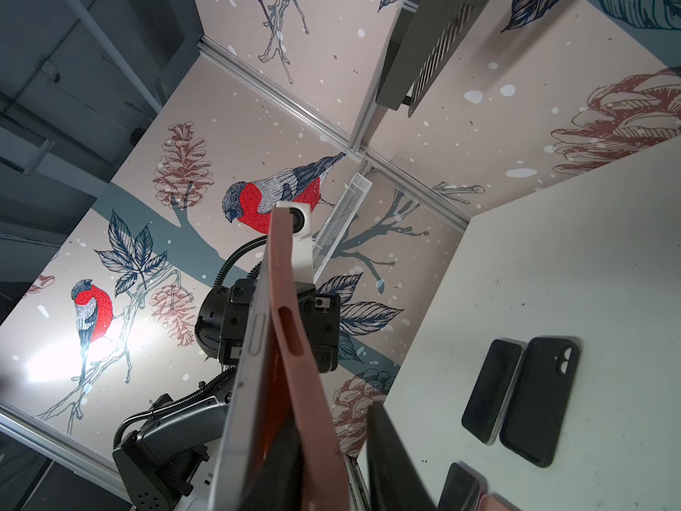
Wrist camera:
camera-to-surface at (598, 484) distance ... 29 cm
measured depth of the surface at (671, 148) ... 40 cm
the surface at (220, 319)/the surface at (299, 136) closer to camera ... the surface at (220, 319)
measured depth of the surface at (615, 251) ... 40 cm
the surface at (34, 407) distance from viewpoint ... 70 cm
the surface at (430, 185) depth from viewpoint ... 87 cm
